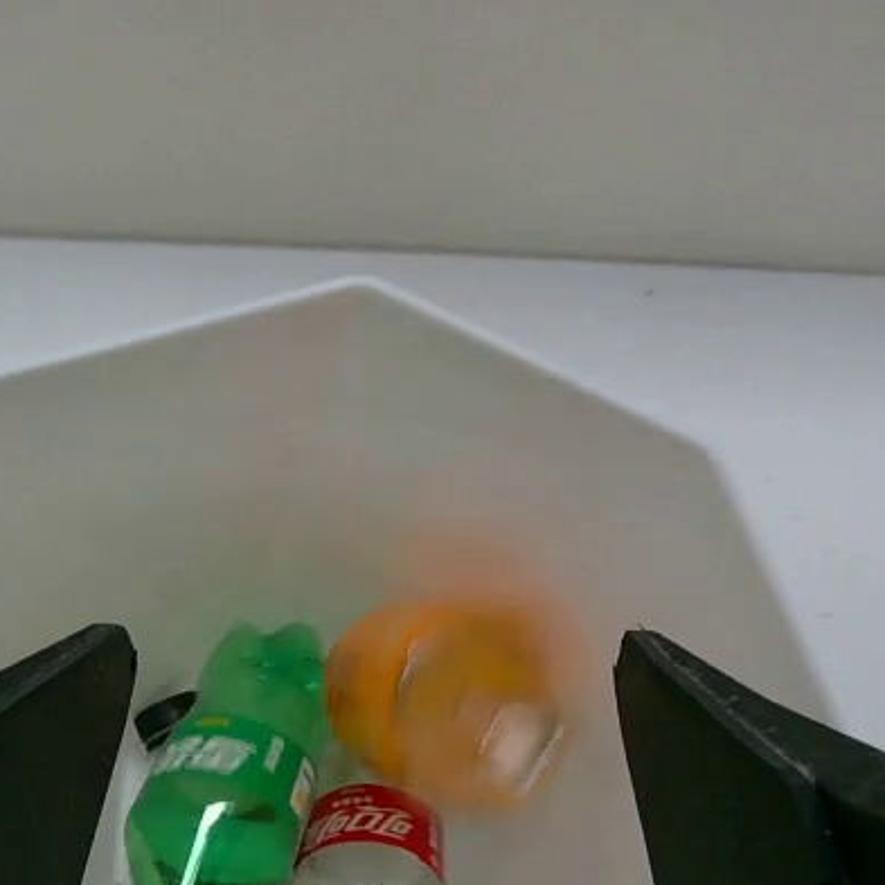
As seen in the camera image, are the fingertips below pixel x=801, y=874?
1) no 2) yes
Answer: 1) no
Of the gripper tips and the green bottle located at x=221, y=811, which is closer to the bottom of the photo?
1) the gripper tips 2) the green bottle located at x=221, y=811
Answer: 2) the green bottle located at x=221, y=811
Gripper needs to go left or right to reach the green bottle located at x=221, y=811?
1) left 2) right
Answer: 1) left
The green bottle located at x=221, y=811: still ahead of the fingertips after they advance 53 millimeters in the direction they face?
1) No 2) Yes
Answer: 1) No
